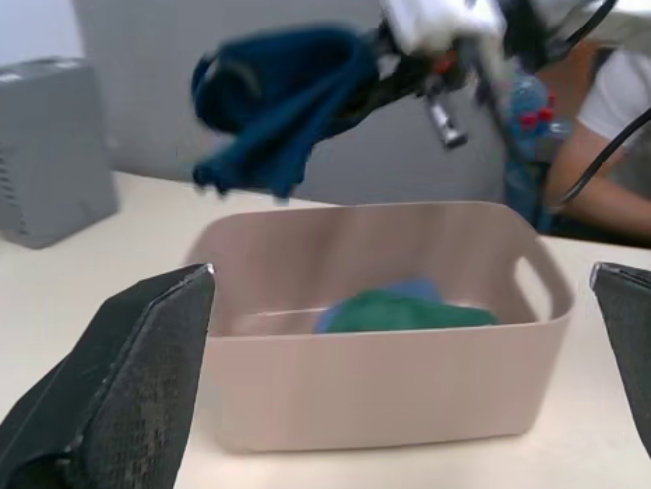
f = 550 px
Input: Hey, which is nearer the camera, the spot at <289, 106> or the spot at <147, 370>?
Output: spot at <147, 370>
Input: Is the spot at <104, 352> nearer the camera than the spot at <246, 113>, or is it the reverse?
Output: spot at <104, 352>
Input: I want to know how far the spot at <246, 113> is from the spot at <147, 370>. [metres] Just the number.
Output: 0.237
